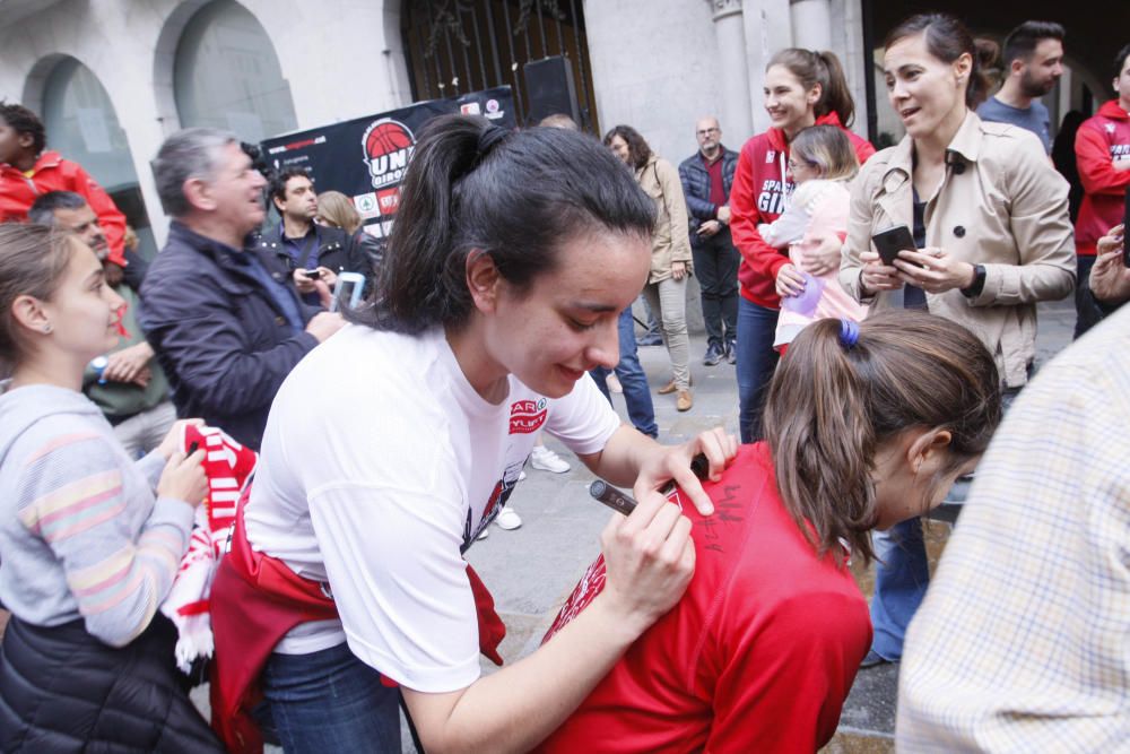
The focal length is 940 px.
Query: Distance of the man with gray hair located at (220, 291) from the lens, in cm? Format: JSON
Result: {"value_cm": 204.0}
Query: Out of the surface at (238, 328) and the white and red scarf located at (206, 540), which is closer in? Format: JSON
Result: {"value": "white and red scarf located at (206, 540)"}
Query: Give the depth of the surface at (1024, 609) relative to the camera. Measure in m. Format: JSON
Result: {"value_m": 0.790}
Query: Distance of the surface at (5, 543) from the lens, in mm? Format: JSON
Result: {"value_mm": 1390}
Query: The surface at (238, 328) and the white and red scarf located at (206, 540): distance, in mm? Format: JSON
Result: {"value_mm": 581}
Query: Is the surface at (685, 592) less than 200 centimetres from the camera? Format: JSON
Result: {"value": true}
